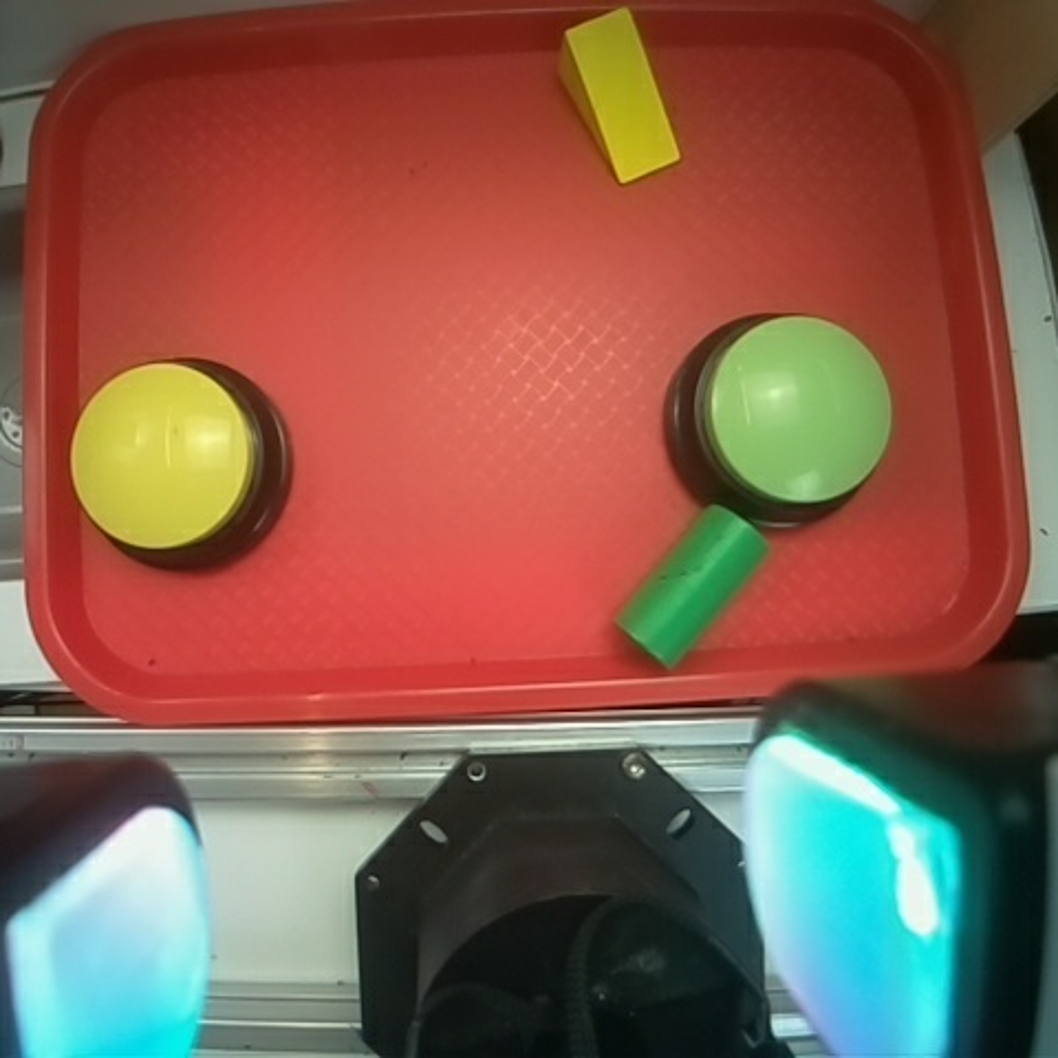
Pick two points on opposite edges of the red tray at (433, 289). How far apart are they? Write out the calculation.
Physical size ≈ 41.3 cm
Opposite edges: (26, 370), (1006, 342)
Size in pixels = sqrt((1006 - 26)^2 + (370 - 342)^2) = 980 px
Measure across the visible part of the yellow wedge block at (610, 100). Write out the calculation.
Physical size ≈ 3.5 cm
Opposite edges: (580, 113), (656, 83)
Size in pixels = sqrt((656 - 580)^2 + (113 - 83)^2) = 82 px
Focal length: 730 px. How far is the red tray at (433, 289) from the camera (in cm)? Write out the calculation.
Distance from the camera = focal length * physical size / size in pixels = 730 * 41.3 / 980 = 30.8 cm
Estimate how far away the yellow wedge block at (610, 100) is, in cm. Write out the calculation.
Distance from the camera = focal length * physical size / size in pixels = 730 * 3.5 / 82 = 31.2 cm
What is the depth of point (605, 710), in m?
0.294
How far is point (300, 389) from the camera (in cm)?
30.8
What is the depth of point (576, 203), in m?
0.313
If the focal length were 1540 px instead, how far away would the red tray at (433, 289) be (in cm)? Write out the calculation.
Distance from the camera = focal length * physical size / size in pixels = 1540 * 41.3 / 980 = 64.9 cm
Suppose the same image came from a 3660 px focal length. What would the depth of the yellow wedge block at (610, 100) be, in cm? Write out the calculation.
Distance from the camera = focal length * physical size / size in pixels = 3660 * 3.5 / 82 = 156.2 cm
